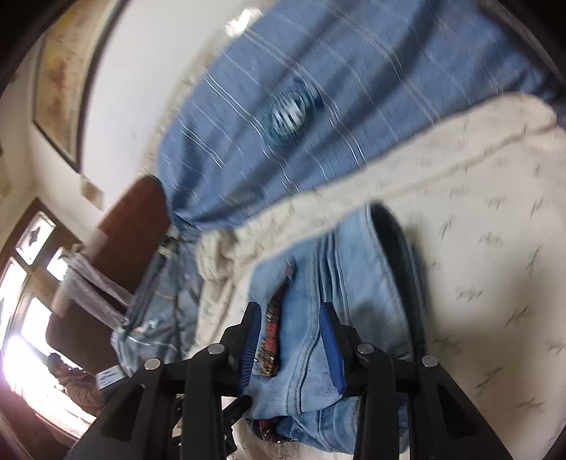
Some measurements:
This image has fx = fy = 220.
From the lens, point (125,355) is about sixteen inches away.
From the lens, the jeans at (318,283) is about seven inches away.
From the lens, point (394,172) is about eleven inches away.
From the lens, point (446,233) is about seven inches away.
From the lens, point (344,74) is about eleven inches away.
From the lens, point (327,404) is about five inches away.
The z-distance from the camera to point (186,295) is twenty inches.
The estimated depth of point (120,269) from the camera is twenty-nine inches.
